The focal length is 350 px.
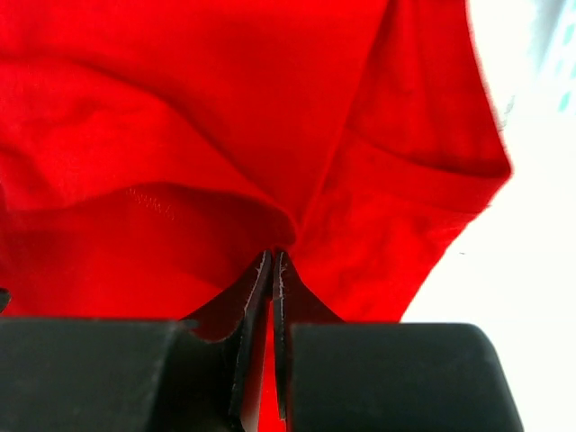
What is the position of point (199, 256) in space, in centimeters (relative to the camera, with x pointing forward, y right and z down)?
(16.9, -4.3, 1.7)

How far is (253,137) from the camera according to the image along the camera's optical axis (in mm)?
150

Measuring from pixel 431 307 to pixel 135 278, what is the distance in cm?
15.6

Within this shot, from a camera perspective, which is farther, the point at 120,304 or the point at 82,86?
the point at 120,304

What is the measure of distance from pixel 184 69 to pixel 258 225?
0.071 m

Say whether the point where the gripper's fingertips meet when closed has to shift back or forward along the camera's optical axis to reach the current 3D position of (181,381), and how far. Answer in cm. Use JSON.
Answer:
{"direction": "back", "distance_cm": 11.3}

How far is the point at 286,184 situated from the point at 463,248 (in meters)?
0.097

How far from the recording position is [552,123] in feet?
0.501

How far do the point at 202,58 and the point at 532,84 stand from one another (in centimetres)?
13.7

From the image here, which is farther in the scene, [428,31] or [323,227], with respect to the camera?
[323,227]

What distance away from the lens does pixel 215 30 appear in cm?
13.5

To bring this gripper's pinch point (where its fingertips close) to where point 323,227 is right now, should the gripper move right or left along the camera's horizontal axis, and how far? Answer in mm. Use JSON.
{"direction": "right", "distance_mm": 23}

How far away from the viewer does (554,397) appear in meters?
0.218

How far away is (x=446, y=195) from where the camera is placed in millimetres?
152

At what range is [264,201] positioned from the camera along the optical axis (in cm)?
15.5

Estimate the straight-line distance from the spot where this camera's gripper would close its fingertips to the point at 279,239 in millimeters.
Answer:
14

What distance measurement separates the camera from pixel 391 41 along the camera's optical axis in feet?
0.444

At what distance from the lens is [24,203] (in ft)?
0.524

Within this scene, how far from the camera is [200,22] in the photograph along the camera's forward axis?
0.439 feet

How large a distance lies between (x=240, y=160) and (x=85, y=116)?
6.7cm

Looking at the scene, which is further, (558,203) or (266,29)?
(558,203)

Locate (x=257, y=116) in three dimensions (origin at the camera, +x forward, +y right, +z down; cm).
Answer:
(14.7, -1.3, -4.4)

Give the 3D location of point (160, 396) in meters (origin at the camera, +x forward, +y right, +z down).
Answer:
(0.031, -0.011, 0.015)

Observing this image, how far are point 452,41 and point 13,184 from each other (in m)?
0.196

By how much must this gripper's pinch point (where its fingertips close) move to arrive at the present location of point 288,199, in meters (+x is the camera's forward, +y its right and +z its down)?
(0.007, 0.006, -0.026)
